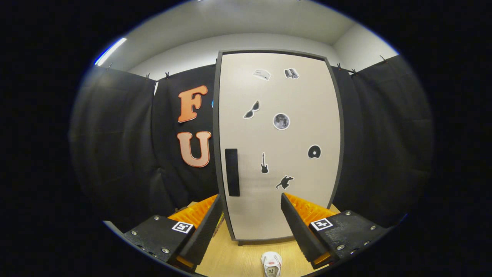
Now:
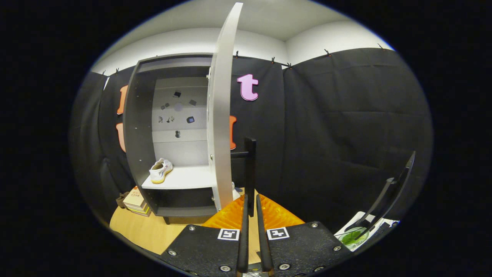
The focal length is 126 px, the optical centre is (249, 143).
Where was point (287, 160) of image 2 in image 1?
[362, 170]
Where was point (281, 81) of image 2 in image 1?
[354, 88]
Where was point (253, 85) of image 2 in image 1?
hidden
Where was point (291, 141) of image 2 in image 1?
[367, 150]
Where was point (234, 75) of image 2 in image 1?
hidden
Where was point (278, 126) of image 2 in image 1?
[357, 135]
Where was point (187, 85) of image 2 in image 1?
hidden
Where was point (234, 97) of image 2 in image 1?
hidden
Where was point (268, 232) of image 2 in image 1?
on the gripper
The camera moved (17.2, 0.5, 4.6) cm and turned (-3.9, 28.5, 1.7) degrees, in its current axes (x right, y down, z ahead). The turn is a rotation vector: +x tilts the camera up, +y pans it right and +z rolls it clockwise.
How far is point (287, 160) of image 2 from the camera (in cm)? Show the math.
In image 1: (362, 170)
Lens distortion: too large to triangulate
Estimated depth ≈ 101.0 cm
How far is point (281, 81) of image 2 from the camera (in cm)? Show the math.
In image 1: (354, 88)
Lens distortion: too large to triangulate
Estimated depth ≈ 91.0 cm
